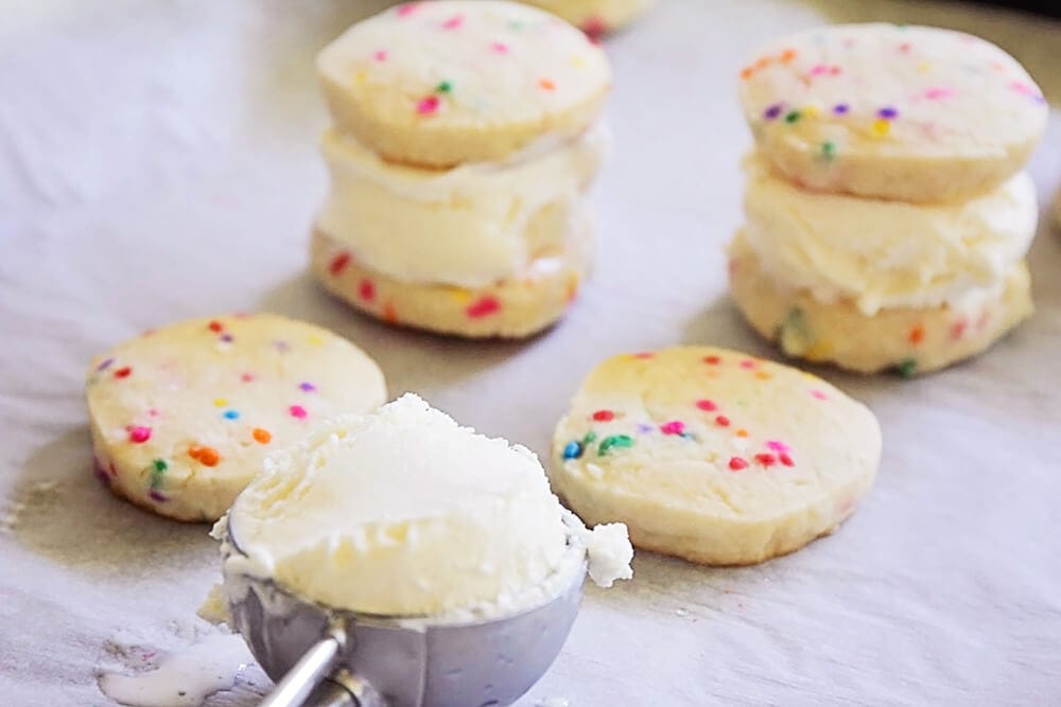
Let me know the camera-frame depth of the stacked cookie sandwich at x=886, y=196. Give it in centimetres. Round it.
36

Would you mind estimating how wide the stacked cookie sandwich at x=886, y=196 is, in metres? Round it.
0.05

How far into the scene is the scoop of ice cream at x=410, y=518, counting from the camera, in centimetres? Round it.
27

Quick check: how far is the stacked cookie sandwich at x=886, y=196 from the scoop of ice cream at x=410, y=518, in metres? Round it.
0.13

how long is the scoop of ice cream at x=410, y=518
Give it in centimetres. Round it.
5

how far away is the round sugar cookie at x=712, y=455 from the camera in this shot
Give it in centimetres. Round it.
34

